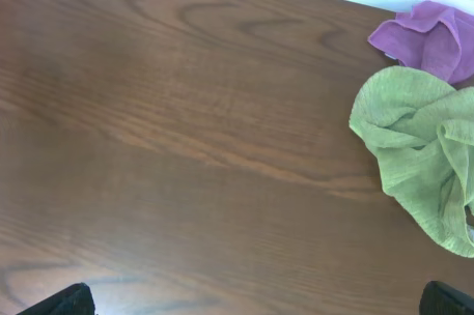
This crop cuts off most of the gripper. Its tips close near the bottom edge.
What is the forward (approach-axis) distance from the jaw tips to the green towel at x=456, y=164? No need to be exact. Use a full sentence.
Measured along the approach axis, the fingertips are short of the green towel at x=456, y=164 by 33 cm.
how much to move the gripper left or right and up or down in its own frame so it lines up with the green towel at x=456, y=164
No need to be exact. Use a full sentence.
The in-plane displacement from the gripper axis to the green towel at x=456, y=164 amounts to 26 cm right and 8 cm down.
